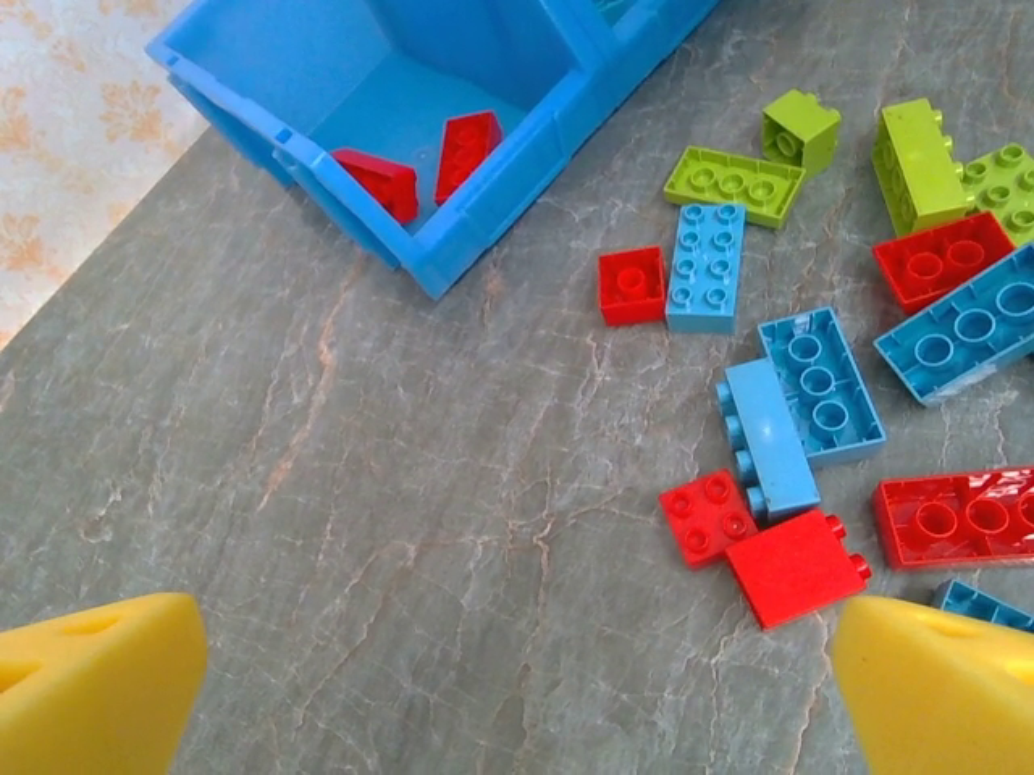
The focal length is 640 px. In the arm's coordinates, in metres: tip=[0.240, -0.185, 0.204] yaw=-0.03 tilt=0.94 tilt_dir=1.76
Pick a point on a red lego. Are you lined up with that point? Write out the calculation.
Red lego: at (706, 517)
Going straight down, the gripper lands at: (663, 672)
Gap right in the picture ≈ 0.026 m
Gap up in the picture ≈ 0.058 m
Picture right, in the arm's axes = (cos(yaw), sin(yaw)) = (cos(-0.03), sin(-0.03)) = (1.000, -0.030)
Picture up, in the arm's axes = (-sin(yaw), cos(yaw)) = (0.030, 1.000)
Move = gap right · picture right + gap up · picture up = 0.026 · (1.000, -0.030) + 0.058 · (0.030, 1.000) = (0.028, 0.057) m
New position = tip + move = (0.240, -0.185) + (0.028, 0.057) = (0.268, -0.128) m
Distance to move = √(0.028² + 0.057²) = 0.064 m
Lined up (within 0.02 m)? 0.064 ≥ 0.02, so no
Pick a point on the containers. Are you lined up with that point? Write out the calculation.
Containers: at (485, 226)
Going straight down, the gripper lands at: (663, 672)
Gap right in the picture ≈ -0.066 m
Gap up in the picture ≈ 0.220 m
Picture right, in the arm's axes = (cos(yaw), sin(yaw)) = (cos(-0.03), sin(-0.03)) = (1.000, -0.030)
Picture up, in the arm's axes = (-sin(yaw), cos(yaw)) = (0.030, 1.000)
Move = gap right · picture right + gap up · picture up = -0.066 · (1.000, -0.030) + 0.220 · (0.030, 1.000) = (-0.059, 0.222) m
New position = tip + move = (0.240, -0.185) + (-0.059, 0.222) = (0.181, 0.037) m
Distance to move = √((-0.059)² + 0.222²) = 0.230 m
Lined up (within 0.02 m)? 0.230 ≥ 0.02, so no
